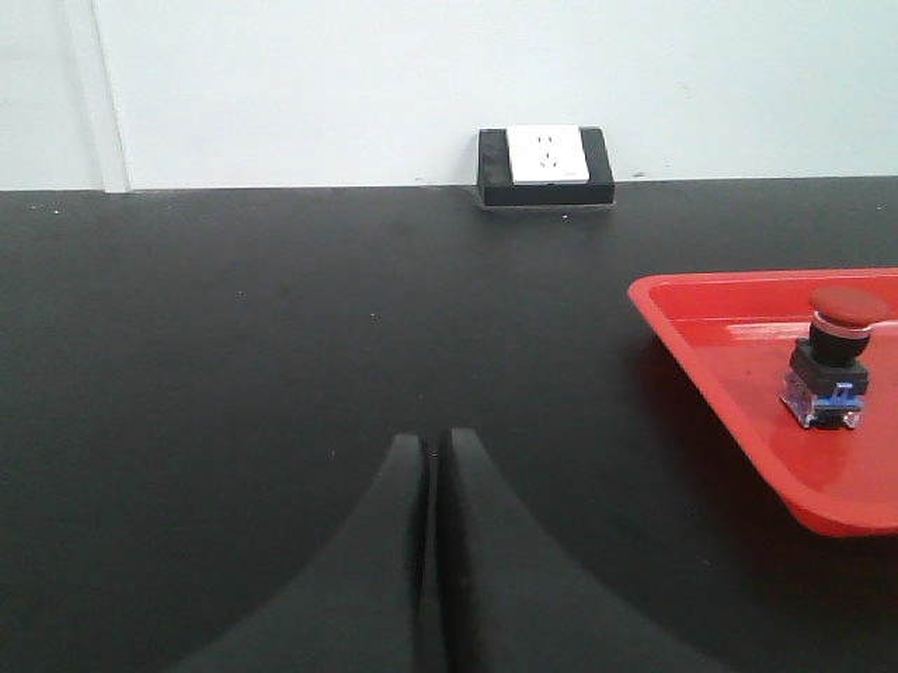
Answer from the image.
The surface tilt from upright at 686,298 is 15 deg.
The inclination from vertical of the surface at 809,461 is 89 deg.
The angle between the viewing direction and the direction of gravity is 61 deg.
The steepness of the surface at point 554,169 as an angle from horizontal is 32 deg.
